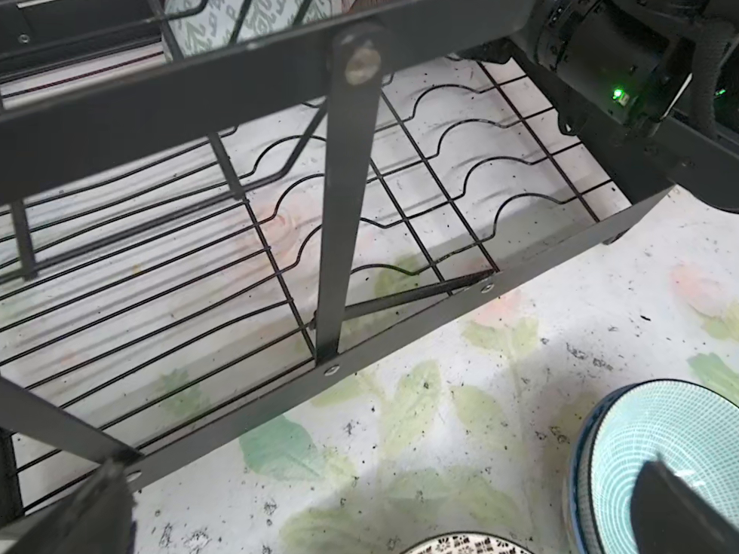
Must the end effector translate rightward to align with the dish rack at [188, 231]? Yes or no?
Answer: no
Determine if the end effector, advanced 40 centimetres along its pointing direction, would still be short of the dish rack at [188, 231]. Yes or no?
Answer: no
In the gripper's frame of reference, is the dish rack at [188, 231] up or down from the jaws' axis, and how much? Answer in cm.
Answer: The up/down move of the end effector in its own frame that lines it up with the dish rack at [188, 231] is 7.7 centimetres down.
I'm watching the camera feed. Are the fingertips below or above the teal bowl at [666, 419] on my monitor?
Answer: The fingertips appear below the teal bowl at [666, 419] in the picture.
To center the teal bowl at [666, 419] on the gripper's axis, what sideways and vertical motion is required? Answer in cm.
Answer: The in-plane displacement from the gripper axis to the teal bowl at [666, 419] amounts to 15.4 centimetres right and 13.0 centimetres down.
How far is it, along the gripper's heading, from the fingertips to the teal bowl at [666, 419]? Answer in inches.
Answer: The gripper's remaining advance to be level with the teal bowl at [666, 419] is 5.2 inches.
